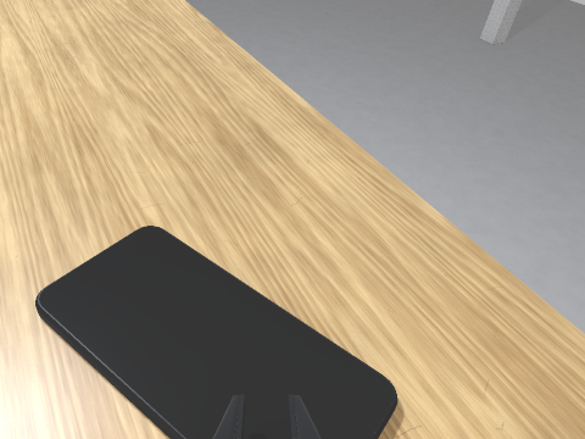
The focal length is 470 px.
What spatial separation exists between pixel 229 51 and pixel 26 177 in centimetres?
24.8

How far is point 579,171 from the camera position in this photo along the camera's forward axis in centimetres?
197.1

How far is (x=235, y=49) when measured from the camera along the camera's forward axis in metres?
0.460

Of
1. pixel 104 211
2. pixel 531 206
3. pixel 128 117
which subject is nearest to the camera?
pixel 104 211

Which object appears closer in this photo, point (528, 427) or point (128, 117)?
point (528, 427)

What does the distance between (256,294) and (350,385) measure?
0.192ft

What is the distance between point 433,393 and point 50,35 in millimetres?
450

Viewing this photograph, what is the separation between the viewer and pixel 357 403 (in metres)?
0.184

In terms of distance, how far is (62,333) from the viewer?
19.0cm

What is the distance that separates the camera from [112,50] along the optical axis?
42.6 cm

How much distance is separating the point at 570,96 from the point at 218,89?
268.5cm

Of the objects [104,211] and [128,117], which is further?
[128,117]

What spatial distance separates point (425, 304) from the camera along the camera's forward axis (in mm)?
239

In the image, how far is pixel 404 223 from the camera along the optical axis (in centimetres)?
28.5

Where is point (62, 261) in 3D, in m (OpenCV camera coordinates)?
(-0.116, 0.021, 0.228)

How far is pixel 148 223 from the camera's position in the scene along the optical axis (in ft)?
0.842

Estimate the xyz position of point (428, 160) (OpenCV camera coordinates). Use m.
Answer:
(0.536, -0.235, 1.898)

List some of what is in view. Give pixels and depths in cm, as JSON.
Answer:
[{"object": "phone", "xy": [207, 345], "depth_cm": 19.4}]
